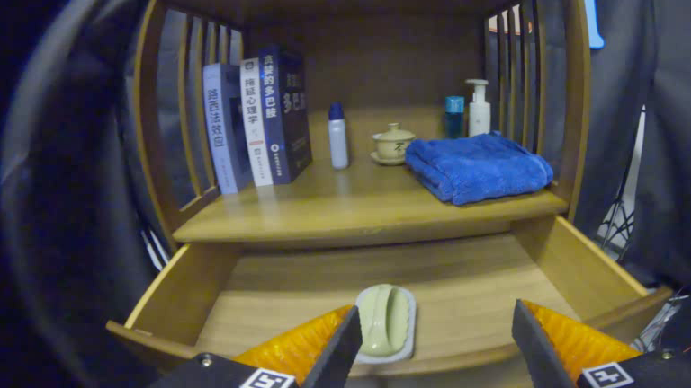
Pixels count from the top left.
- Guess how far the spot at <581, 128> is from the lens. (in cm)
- It's about 26.0 centimetres away.
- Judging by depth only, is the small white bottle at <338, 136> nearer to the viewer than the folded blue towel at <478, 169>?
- No.
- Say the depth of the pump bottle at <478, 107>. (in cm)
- The depth is 51.1 centimetres.
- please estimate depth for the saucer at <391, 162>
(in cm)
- Depth: 54.1 centimetres.
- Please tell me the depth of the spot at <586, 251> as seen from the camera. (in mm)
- That's 243 millimetres.
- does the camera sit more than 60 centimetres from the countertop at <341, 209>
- No.
